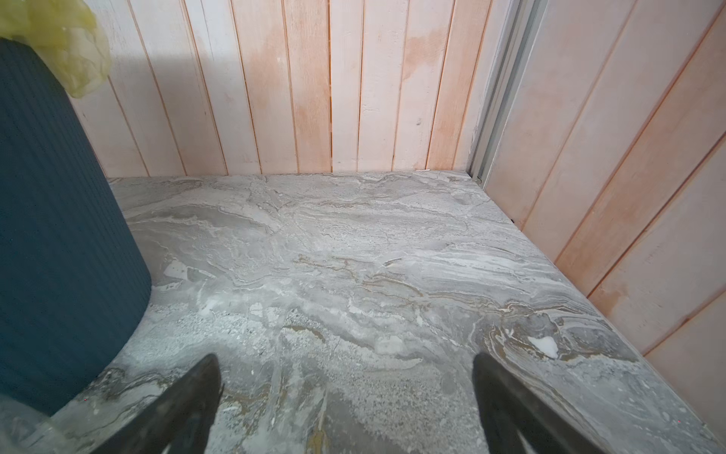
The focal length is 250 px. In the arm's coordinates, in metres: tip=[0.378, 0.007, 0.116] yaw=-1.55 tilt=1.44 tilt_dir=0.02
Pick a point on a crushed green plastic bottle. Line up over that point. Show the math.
Crushed green plastic bottle: at (56, 25)
Spot straight below the gripper: below the image
Gap right in the image ≈ -0.151 m
Gap up in the image ≈ 0.122 m
Image right, in the arm's axes = (cos(yaw), sin(yaw)) = (cos(-1.55), sin(-1.55)) = (0.021, -1.000)
Image up, in the arm's axes = (-sin(yaw), cos(yaw)) = (1.000, 0.021)
Move = gap right * image right + gap up * image up = -0.151 * (0.021, -1.000) + 0.122 * (1.000, 0.021) = (0.119, 0.154) m
Goal = tip + move = (0.378, 0.007) + (0.119, 0.154) = (0.497, 0.161) m
Distance to move = sqrt(0.119^2 + 0.154^2) = 0.195 m
Lined up already (within 0.02 m)? 0.195 >= 0.02, so no
